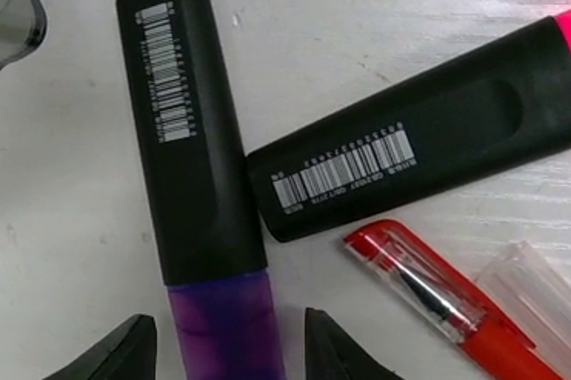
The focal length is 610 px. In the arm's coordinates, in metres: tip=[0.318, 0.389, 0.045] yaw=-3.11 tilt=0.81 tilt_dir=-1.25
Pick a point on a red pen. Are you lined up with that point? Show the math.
Red pen: pixel (451, 303)
Spot straight below the gripper: (229, 326)
Gap right in the image ≈ 0.052 m
Gap up in the image ≈ 0.006 m
Image right, in the arm's axes = (cos(yaw), sin(yaw)) = (cos(-3.11), sin(-3.11)) = (-1.000, -0.032)
Image up, in the arm's axes = (-sin(yaw), cos(yaw)) = (0.032, -1.000)
Move = gap right · image right + gap up · image up = 0.052 · (-1.000, -0.032) + 0.006 · (0.032, -1.000) = (-0.052, -0.008) m
Goal = tip + move = (0.318, 0.389) + (-0.052, -0.008) = (0.266, 0.381) m
Distance to move = √((-0.052)² + (-0.008)²) = 0.053 m
Lined up (within 0.02 m)? 0.053 ≥ 0.02, so no
